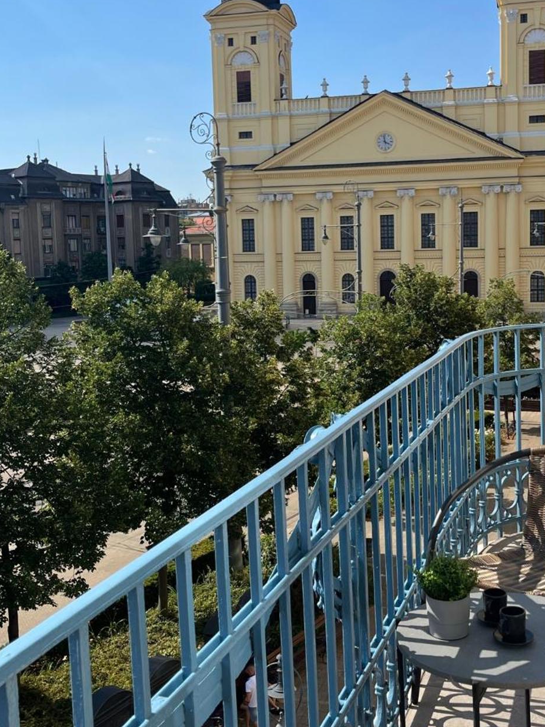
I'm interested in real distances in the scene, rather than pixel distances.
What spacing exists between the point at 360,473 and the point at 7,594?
10.7 meters

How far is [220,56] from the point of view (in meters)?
61.2

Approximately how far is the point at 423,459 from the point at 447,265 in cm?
5492

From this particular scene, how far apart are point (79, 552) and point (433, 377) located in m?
9.87

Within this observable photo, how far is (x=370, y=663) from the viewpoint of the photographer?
10.8 ft

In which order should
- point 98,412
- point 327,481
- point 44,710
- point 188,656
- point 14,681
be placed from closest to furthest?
1. point 14,681
2. point 188,656
3. point 327,481
4. point 44,710
5. point 98,412

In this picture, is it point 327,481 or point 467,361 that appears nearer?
point 327,481

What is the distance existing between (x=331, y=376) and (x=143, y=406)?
5.98 meters

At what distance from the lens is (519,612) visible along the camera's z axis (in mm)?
2915

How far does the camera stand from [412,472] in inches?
152

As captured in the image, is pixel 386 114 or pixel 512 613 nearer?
pixel 512 613

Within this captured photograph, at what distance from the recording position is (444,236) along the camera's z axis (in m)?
57.3

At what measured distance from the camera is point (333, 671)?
296 centimetres

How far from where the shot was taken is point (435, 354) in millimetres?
4447

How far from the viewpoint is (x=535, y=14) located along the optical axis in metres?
54.2

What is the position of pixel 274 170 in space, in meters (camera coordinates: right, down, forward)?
(0.13, -13.01, 59.50)

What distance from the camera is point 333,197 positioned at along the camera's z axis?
2319 inches

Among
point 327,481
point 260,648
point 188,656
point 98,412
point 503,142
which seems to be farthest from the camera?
point 503,142

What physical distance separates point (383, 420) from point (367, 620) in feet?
2.37

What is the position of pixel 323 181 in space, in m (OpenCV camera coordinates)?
(3.43, -12.20, 58.88)

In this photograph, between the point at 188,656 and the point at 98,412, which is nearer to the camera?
the point at 188,656

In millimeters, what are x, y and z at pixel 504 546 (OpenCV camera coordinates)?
(1346, 1060, 5147)

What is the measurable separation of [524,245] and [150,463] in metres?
45.5
